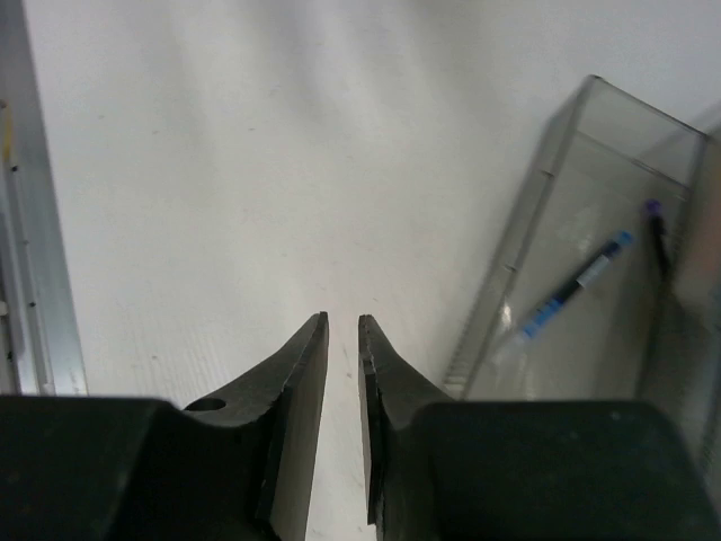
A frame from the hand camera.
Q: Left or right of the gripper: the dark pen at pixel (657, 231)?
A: right
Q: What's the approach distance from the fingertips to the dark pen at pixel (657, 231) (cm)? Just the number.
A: 15.2
